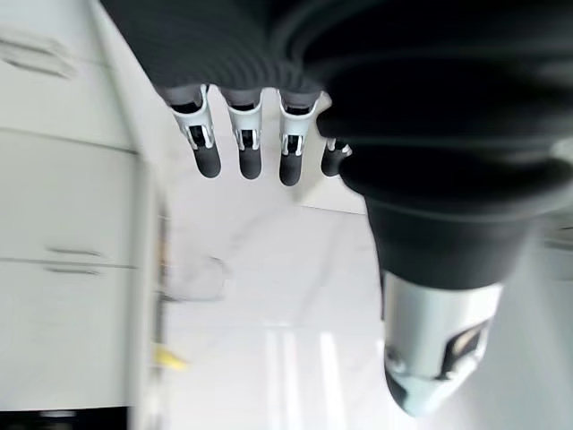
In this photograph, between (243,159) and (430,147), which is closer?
(430,147)

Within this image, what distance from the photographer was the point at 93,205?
0.85 metres

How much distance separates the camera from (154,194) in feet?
2.98

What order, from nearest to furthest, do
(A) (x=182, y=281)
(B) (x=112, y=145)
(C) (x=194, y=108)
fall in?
(C) (x=194, y=108) → (B) (x=112, y=145) → (A) (x=182, y=281)

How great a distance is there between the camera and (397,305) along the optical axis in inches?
3.45

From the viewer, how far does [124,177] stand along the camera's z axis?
891mm

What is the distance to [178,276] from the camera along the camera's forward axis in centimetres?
124.8

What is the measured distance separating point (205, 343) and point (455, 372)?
1.28m

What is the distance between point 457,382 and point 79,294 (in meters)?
0.95

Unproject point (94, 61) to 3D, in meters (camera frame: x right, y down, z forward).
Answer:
(-0.423, -0.371, 0.606)

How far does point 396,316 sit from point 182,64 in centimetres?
9.7

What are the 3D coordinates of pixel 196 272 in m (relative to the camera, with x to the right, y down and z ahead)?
(-0.425, 0.190, 1.276)

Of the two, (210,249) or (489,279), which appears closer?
(489,279)

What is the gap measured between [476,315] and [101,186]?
1.02 metres

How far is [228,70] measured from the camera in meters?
0.07

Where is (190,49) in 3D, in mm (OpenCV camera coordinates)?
(-24, -44, 67)

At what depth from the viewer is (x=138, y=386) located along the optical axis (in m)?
0.75

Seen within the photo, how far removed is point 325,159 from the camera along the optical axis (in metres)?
0.17

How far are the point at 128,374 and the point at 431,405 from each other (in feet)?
2.87

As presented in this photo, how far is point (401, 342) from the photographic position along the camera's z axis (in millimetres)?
94

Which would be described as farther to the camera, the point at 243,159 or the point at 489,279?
the point at 243,159

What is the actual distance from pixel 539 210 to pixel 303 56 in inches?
2.26

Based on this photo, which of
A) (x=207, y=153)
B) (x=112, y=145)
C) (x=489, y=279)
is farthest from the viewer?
(x=112, y=145)
